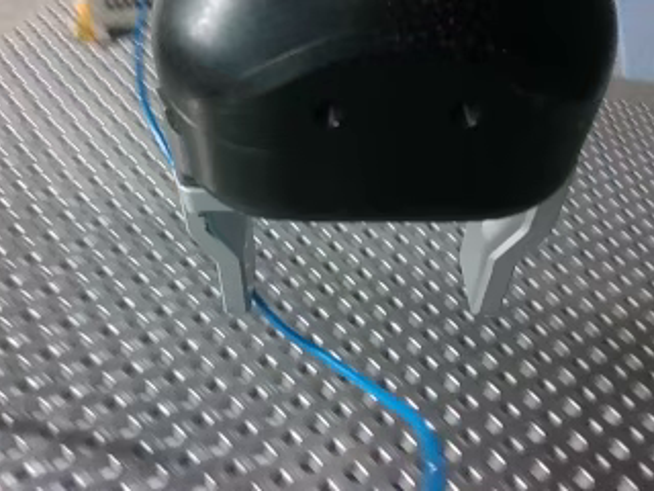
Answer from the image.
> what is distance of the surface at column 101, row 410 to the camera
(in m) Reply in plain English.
Depth: 0.270 m.
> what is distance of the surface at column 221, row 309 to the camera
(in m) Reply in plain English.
Depth: 0.329 m.
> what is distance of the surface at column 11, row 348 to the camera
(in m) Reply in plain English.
Depth: 0.288 m.
